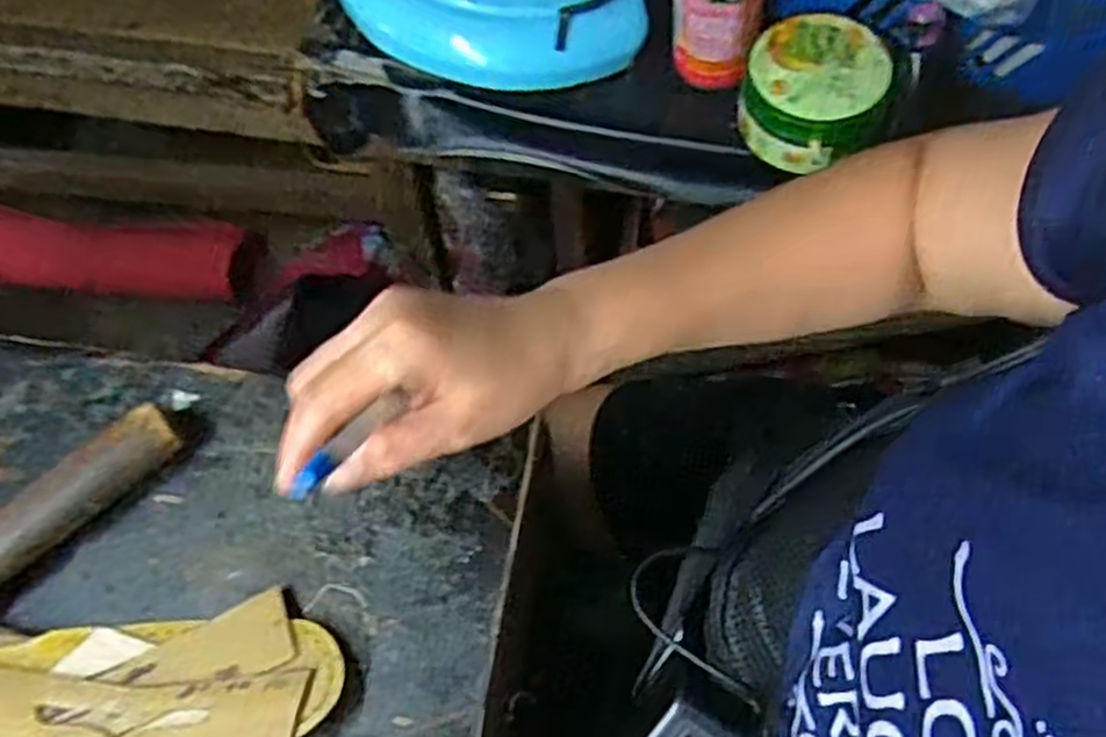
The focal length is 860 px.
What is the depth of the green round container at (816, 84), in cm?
60.4
